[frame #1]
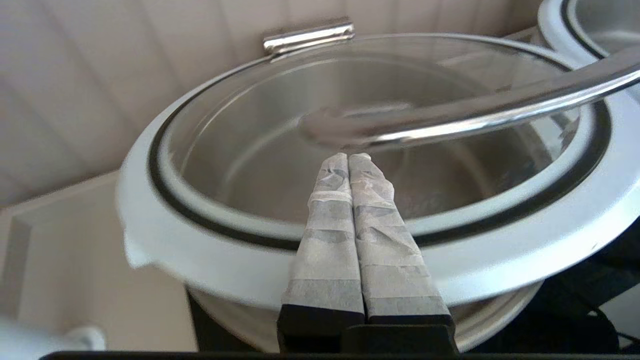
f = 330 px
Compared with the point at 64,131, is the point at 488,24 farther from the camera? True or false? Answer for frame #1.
true

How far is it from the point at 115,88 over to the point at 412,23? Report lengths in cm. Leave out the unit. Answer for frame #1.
40.7

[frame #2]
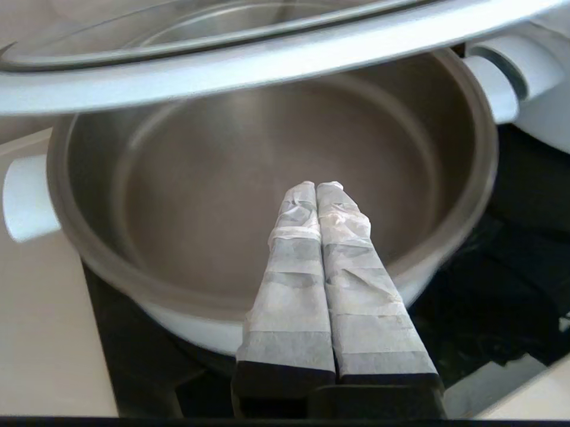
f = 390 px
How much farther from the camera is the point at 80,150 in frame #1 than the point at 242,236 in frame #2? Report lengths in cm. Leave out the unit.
6.0

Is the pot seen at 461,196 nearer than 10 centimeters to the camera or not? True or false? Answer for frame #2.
false

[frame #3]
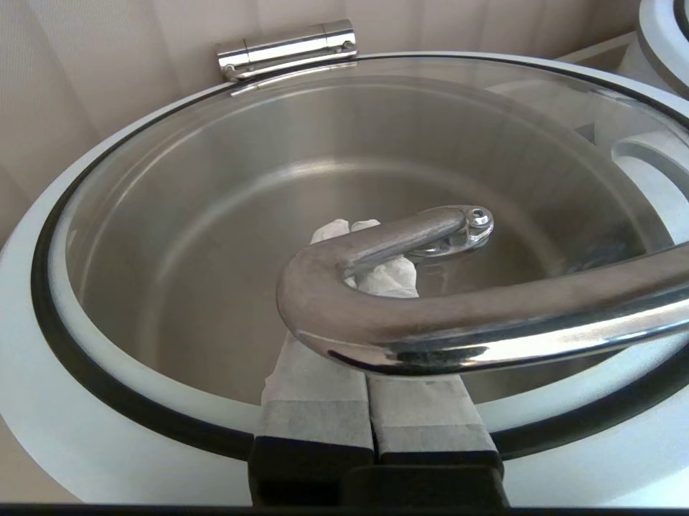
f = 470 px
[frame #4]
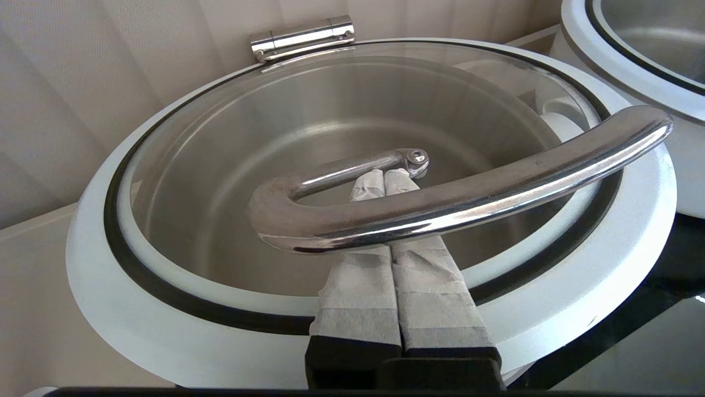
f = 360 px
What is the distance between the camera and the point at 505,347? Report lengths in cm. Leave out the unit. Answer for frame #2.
30.0

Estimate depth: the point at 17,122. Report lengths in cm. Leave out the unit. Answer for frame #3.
34.4

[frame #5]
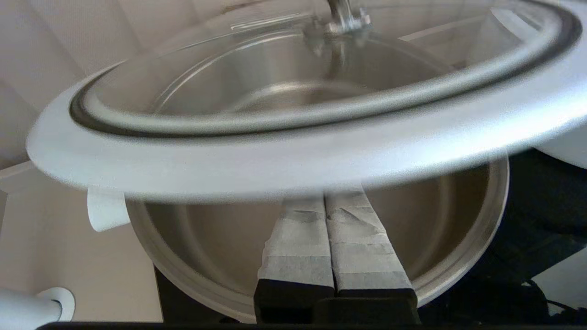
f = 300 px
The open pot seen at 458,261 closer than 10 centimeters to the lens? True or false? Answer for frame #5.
false

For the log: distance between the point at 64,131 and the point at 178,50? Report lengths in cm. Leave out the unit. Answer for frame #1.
17.3

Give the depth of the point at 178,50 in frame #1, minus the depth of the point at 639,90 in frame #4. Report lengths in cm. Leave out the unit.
8.7

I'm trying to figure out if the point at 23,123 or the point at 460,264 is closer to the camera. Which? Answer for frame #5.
point at 460,264

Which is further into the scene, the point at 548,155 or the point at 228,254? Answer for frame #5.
point at 548,155

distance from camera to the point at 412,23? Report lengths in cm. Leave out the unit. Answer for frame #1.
47.1

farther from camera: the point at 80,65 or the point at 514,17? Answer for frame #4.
point at 514,17

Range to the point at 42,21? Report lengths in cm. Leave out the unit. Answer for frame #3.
31.3

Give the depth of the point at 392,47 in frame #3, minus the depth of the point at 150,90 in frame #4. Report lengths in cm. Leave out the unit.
6.7

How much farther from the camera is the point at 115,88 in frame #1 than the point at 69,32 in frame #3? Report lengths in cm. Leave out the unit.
6.0

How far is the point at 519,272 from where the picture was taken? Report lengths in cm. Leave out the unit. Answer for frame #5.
29.3

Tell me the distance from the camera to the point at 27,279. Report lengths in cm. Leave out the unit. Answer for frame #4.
36.1

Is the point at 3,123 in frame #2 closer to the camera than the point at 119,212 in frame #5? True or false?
false

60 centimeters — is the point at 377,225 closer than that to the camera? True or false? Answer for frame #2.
true

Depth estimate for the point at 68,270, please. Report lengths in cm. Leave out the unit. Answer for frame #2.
34.9

